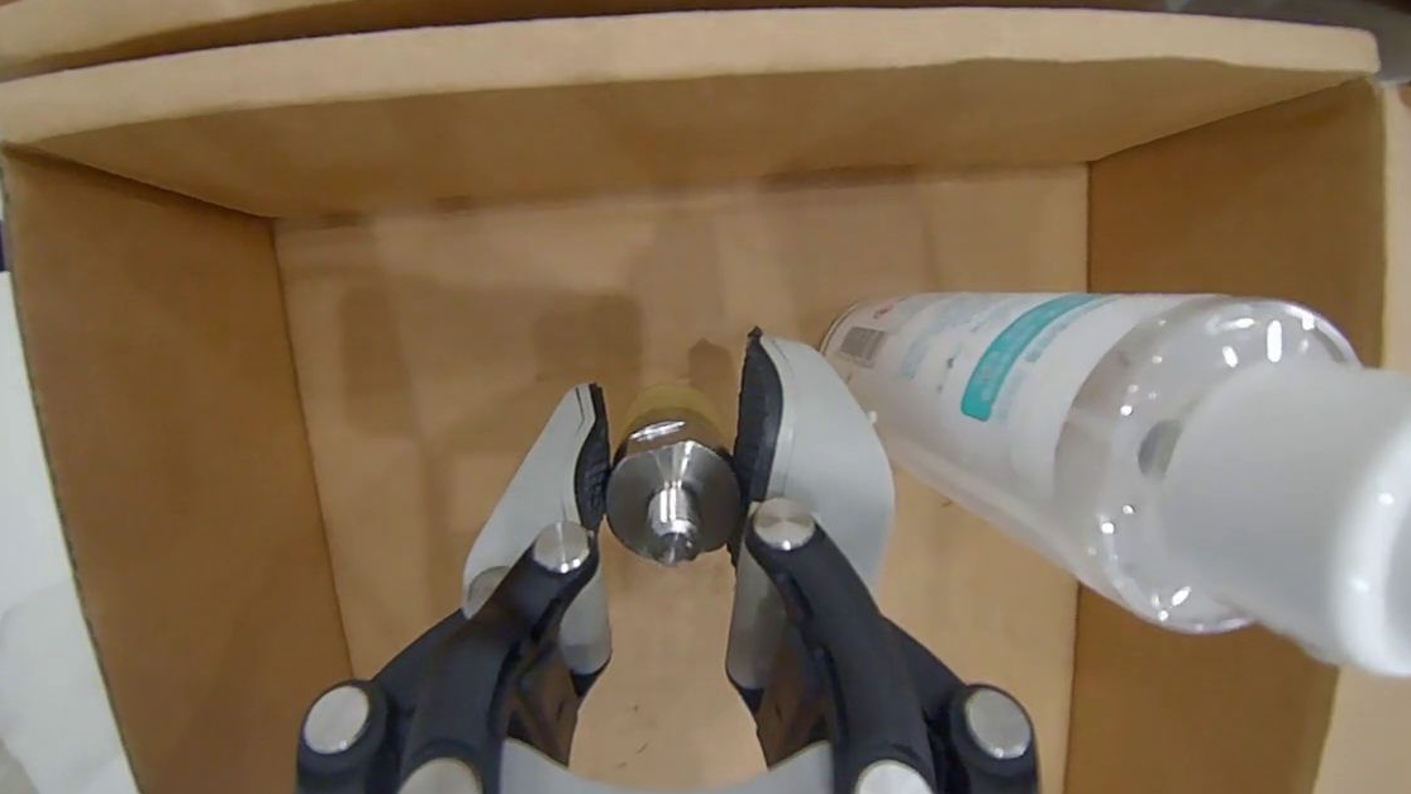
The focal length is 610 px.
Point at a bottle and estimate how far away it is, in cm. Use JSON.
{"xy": [1207, 457], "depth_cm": 5.6}
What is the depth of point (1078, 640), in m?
0.177
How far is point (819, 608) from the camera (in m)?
0.079
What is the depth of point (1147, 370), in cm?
6.4
